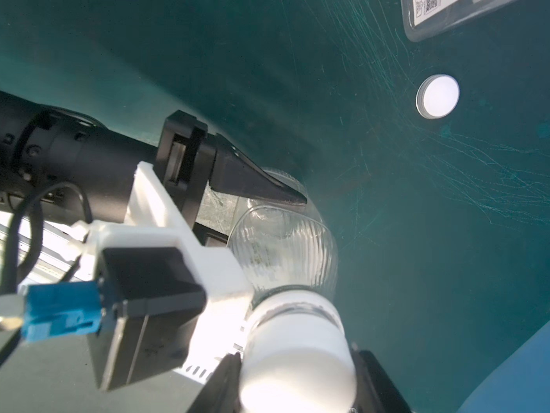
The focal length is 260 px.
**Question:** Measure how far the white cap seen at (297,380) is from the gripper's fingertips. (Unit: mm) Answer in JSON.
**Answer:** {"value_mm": 15}

